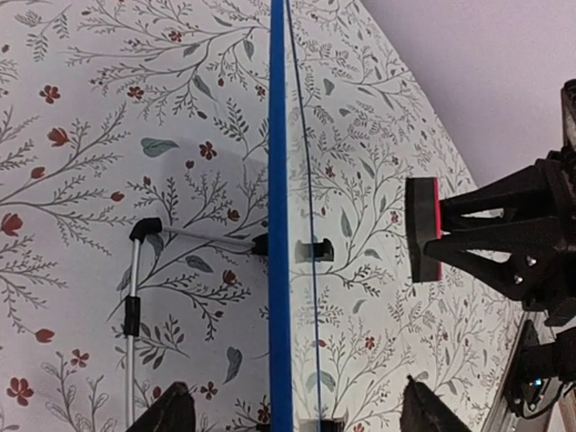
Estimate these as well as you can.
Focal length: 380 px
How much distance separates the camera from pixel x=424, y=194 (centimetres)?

~19.7 cm.

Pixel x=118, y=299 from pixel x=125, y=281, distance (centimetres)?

~1.4 cm.

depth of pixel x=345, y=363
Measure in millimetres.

~324 mm.

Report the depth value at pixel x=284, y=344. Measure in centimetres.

~9.3 cm.

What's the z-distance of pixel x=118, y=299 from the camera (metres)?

~0.232 m.

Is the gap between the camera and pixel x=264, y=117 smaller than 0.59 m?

Yes.

